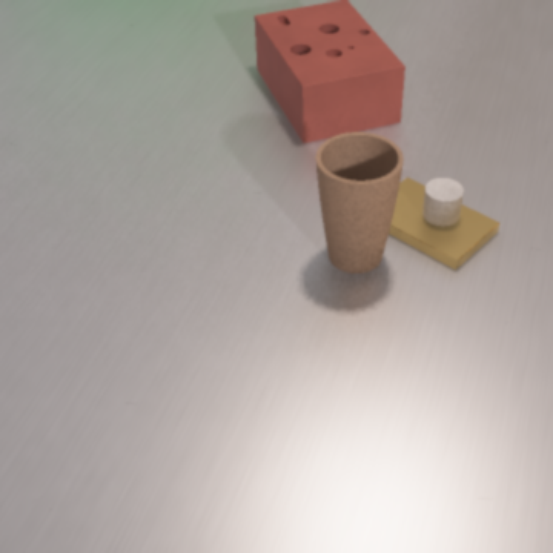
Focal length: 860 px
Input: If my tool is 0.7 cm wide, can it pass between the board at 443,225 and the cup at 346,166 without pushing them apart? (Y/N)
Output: Y
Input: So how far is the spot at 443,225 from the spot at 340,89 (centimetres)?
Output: 17.7 cm
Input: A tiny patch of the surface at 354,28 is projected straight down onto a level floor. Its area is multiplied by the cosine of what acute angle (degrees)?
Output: 2°
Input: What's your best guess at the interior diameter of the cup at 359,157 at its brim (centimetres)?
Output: 5.9 cm
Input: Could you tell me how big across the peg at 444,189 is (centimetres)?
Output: 3.2 cm
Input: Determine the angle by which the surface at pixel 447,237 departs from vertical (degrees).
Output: 90°
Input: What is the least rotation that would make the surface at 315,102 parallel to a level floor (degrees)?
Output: 90°
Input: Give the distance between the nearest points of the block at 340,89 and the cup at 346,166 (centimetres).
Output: 13.6 cm
